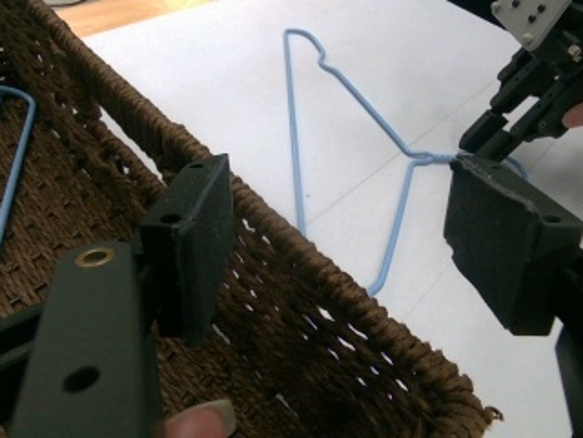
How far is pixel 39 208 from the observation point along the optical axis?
0.259m

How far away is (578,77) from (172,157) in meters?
0.268

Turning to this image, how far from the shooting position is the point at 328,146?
1.094 ft

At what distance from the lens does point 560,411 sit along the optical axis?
0.216 m

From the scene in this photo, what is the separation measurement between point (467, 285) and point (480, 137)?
14.4 centimetres

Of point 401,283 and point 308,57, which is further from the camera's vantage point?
point 308,57

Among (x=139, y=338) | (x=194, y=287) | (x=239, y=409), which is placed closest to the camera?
(x=139, y=338)

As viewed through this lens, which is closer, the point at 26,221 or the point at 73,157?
the point at 26,221

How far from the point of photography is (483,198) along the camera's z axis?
0.092 meters

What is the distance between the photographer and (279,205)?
0.944 ft

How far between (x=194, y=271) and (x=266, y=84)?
326 millimetres

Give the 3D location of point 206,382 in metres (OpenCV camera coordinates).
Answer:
(-0.043, 0.084, 0.205)

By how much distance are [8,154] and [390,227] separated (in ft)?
0.900

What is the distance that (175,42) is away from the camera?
401mm

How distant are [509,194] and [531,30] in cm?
21.2

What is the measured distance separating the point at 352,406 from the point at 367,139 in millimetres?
247

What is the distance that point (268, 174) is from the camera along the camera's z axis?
0.305m

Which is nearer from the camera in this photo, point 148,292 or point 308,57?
point 148,292

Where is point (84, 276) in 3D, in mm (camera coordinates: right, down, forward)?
(-36, 10, 71)

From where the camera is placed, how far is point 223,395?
0.202 m

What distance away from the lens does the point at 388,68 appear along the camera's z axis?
0.422m

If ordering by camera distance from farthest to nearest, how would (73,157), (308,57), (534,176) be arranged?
(308,57)
(534,176)
(73,157)

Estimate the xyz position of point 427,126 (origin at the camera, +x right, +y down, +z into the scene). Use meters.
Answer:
(0.129, -0.087, 0.367)
